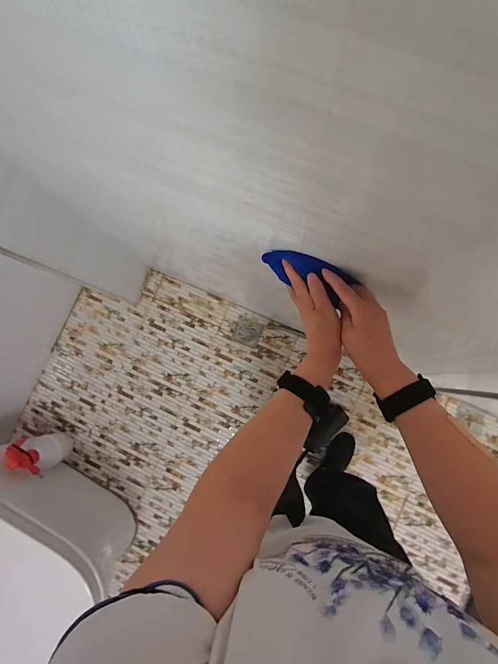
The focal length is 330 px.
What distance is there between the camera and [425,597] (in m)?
0.24

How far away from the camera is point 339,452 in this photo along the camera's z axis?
1.17 m

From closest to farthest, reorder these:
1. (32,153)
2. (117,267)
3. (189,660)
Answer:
(189,660), (32,153), (117,267)

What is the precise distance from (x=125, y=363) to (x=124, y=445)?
324mm

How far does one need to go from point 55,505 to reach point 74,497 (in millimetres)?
86

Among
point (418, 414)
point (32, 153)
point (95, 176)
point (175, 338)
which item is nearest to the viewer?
point (418, 414)

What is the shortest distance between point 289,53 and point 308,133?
0.185 feet

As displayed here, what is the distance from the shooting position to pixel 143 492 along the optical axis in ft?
4.19

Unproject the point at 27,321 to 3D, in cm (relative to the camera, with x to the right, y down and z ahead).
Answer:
(-98.0, -4.7, 144.7)

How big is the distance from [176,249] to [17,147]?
23.40 inches

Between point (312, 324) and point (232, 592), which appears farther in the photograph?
point (312, 324)

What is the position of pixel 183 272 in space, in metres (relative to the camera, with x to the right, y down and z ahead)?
(-0.260, -0.235, 1.293)

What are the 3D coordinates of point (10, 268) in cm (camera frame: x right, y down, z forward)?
(-97.1, -25.8, 132.9)

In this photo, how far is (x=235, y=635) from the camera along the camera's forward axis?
192 millimetres

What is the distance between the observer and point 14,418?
1.43m

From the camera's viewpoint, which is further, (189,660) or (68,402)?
(68,402)

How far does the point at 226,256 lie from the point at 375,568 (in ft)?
3.70

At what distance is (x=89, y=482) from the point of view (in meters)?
1.29

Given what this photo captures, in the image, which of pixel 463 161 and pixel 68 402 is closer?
pixel 463 161

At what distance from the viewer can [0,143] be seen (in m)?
0.64

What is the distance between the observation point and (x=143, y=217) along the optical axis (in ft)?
3.56

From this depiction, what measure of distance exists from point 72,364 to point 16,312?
0.32 meters

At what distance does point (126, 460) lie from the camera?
129.7 cm
